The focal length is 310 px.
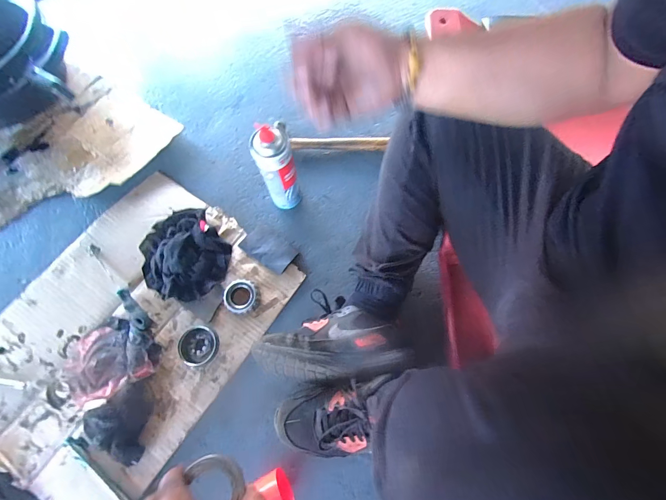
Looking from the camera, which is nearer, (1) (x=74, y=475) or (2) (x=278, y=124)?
(1) (x=74, y=475)

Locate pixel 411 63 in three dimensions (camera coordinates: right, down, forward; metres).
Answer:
(0.079, -0.185, 0.309)

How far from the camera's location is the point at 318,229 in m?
0.67

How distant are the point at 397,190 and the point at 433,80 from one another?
182mm

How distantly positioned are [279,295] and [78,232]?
1.558ft

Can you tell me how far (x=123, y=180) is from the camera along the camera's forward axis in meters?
0.68

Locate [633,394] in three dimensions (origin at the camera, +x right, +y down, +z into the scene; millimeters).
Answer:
(181, 87, 188)

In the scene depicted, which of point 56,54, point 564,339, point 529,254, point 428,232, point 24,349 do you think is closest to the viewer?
point 564,339

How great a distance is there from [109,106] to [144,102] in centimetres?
8.3

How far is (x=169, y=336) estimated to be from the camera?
0.60 meters

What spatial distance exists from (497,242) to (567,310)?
0.17 m

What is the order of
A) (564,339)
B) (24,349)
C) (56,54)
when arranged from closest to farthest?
(564,339)
(24,349)
(56,54)

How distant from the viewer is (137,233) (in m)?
0.66

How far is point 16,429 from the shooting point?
55.2 cm

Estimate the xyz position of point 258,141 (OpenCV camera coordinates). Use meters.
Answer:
(-0.121, -0.177, 0.506)

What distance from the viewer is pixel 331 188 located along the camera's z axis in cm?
70.0

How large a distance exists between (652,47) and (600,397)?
29.4cm

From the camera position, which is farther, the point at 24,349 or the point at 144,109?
the point at 144,109

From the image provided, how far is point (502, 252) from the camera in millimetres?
427

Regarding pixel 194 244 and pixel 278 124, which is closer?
pixel 194 244

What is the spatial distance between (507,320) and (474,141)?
0.24 meters

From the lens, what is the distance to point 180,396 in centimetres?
56.9

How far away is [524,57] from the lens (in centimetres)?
31.8
